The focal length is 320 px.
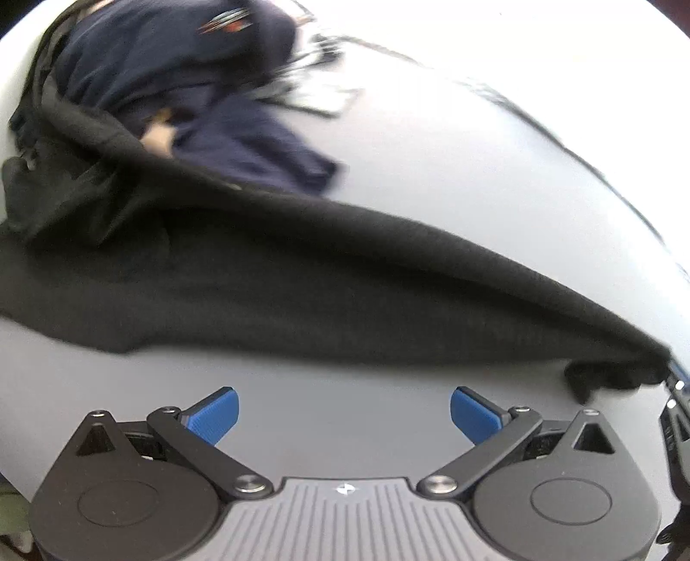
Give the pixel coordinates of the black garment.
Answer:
(302, 281)

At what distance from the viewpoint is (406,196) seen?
0.290 m

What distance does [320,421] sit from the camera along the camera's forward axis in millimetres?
212

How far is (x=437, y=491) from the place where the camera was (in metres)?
0.058

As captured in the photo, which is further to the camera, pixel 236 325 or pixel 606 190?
pixel 606 190

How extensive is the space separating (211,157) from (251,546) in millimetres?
284

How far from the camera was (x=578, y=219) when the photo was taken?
1.145ft

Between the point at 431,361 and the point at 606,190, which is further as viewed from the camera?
the point at 606,190

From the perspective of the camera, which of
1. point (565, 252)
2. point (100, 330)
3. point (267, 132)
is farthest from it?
point (565, 252)

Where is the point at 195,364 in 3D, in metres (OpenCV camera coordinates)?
(-0.104, 0.035, 0.207)

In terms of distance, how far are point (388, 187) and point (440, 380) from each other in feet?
0.598

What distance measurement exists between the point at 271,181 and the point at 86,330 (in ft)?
0.641

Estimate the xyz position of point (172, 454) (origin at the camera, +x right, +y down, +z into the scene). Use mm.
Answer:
(-47, 38, 73)

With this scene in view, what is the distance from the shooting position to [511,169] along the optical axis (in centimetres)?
34.6

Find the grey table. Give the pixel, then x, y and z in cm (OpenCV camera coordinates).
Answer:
[431,173], at (9.2, -14.8, 30.9)

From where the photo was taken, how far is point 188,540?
0.041 metres

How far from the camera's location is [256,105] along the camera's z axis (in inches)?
11.19

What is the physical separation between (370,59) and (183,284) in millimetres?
435

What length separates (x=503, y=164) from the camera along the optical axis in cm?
34.6
